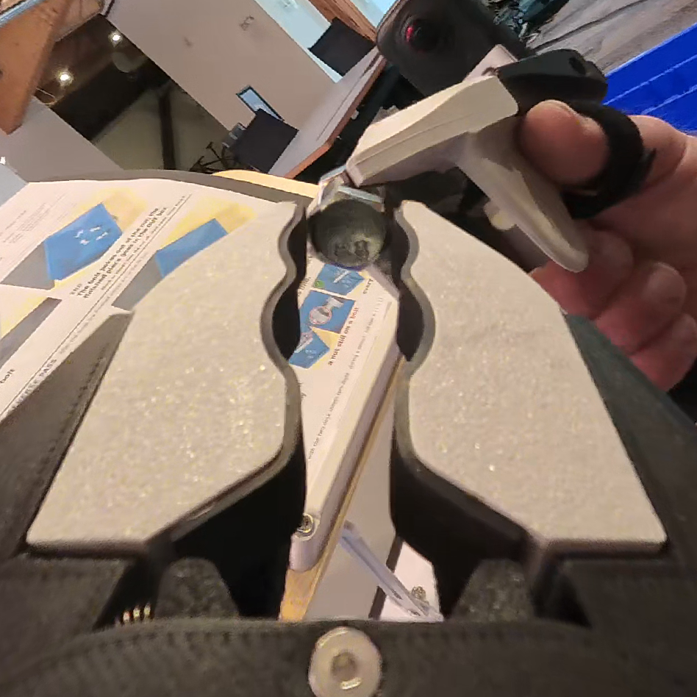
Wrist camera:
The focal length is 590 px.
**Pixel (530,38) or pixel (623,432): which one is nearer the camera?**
Pixel (623,432)

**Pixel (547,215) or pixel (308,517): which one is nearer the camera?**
Pixel (547,215)

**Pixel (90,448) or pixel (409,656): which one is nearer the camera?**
Pixel (409,656)

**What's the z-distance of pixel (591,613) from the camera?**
0.061m

